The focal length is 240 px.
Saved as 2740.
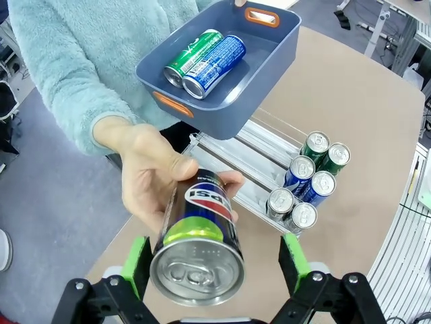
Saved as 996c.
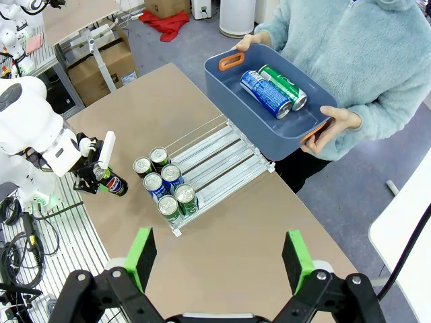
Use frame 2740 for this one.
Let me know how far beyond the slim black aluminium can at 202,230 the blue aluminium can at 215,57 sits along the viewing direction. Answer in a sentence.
Seen from the camera, the blue aluminium can at 215,57 lies further off than the slim black aluminium can at 202,230 by about 0.255 m.

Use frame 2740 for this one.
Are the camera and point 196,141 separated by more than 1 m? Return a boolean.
false

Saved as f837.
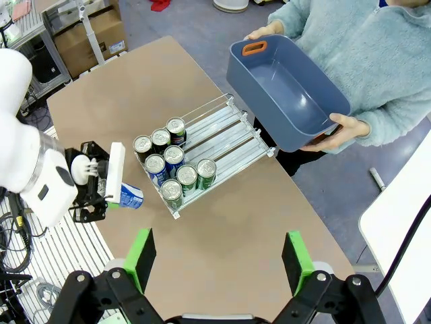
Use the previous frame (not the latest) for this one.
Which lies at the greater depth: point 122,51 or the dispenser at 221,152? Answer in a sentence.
Given point 122,51 and the dispenser at 221,152, the farther one from the lens is point 122,51.

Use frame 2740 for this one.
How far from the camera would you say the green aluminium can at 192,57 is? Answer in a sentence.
The camera is separated from the green aluminium can at 192,57 by 0.399 m.

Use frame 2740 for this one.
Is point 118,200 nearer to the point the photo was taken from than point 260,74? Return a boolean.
false

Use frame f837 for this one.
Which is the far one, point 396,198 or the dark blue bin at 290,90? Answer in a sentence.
Between point 396,198 and the dark blue bin at 290,90, the more distant from the lens is point 396,198.

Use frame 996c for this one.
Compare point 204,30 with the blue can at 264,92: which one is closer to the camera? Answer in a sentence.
Depth-wise, of point 204,30 and the blue can at 264,92, the nearer is the blue can at 264,92.

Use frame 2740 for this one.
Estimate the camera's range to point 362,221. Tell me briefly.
Measured from the camera, point 362,221 is 0.537 m away.

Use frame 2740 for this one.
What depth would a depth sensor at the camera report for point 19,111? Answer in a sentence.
The distance from the camera to point 19,111 comes out to 2.201 m.

